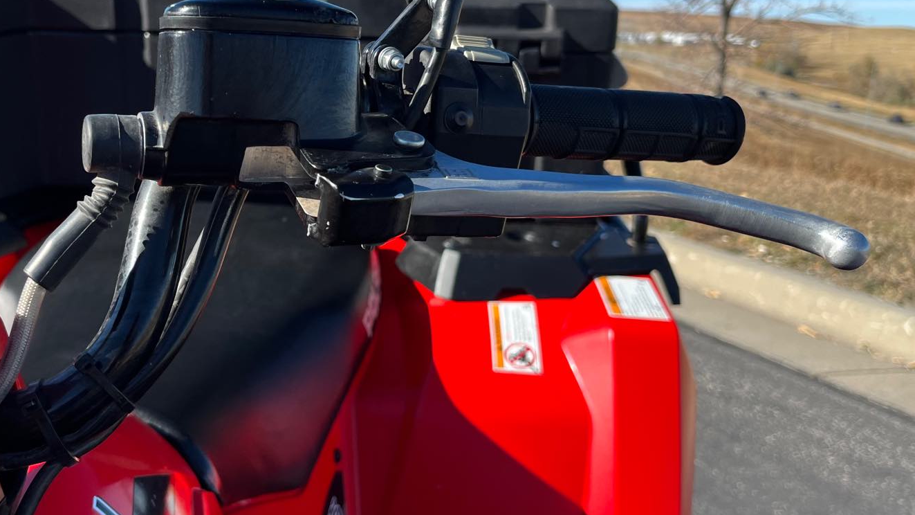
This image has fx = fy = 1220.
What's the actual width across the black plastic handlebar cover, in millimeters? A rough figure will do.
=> ~34 mm
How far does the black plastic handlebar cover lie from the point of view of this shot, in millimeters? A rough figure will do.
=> ~606 mm
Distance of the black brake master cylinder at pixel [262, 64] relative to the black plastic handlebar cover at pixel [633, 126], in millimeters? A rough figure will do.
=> ~219 mm
